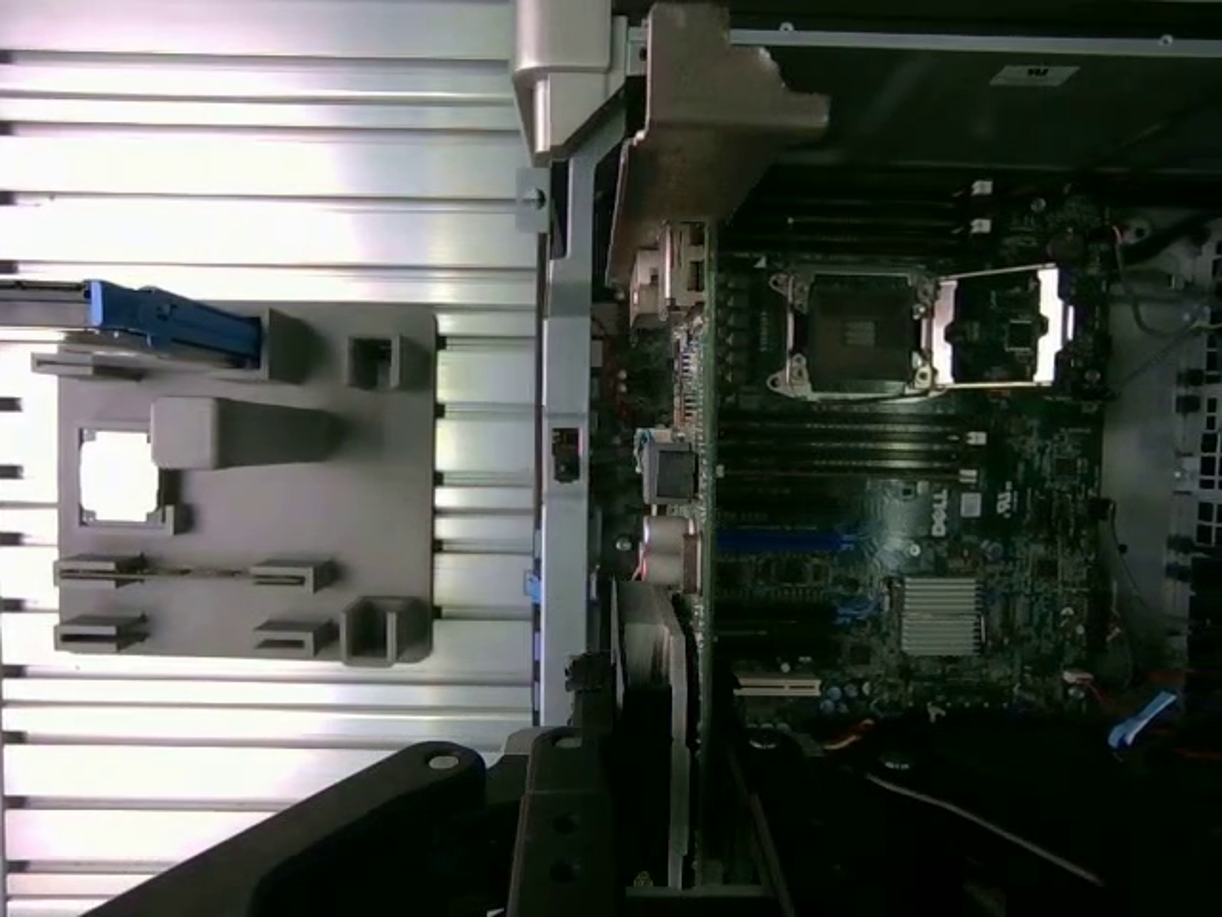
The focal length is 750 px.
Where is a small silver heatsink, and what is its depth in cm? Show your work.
Pixel: (940, 606)
Edges: (939, 577), (939, 656)
Span in pixels = 656 − 577 = 79 px
Physical span ≈ 4.5 cm
Depth = focal length × physical span ÷ span in pixels = 750 × 4.5 ÷ 79 = 42.7 cm
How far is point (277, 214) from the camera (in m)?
0.436
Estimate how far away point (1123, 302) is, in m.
0.423
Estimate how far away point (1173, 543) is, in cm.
44.2
